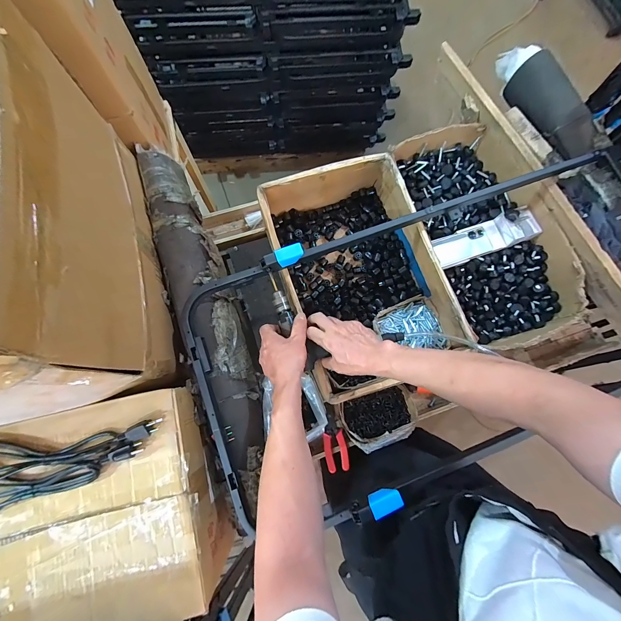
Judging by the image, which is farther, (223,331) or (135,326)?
(223,331)

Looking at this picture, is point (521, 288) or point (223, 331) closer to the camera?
point (223, 331)

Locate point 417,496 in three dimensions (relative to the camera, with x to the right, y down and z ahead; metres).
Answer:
(0.211, 0.367, 0.587)

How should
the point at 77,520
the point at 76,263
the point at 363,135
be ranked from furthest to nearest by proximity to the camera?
1. the point at 363,135
2. the point at 77,520
3. the point at 76,263

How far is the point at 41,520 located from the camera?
0.477 m

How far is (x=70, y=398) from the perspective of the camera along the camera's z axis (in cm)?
42.4

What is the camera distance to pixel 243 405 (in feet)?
1.944

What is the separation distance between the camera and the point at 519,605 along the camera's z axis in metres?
0.230

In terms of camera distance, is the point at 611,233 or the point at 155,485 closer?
the point at 155,485

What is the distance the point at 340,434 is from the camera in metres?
0.753

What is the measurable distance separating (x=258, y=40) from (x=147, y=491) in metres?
1.354

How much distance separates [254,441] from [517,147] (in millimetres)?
948

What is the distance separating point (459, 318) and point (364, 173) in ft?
1.459

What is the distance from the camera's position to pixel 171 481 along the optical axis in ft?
1.591

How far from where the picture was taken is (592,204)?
0.715 m

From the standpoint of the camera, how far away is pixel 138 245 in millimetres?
556

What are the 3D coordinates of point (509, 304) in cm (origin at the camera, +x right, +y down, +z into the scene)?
(53.8, -1.6, 80.2)

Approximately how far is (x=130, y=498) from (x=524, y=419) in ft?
1.957

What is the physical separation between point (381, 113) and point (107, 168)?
1.261 m

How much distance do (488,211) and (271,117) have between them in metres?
1.005

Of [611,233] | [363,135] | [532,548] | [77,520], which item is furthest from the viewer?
[363,135]

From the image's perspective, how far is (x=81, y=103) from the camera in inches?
20.40

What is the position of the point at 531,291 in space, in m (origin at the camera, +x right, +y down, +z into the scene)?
(0.594, -0.050, 0.800)
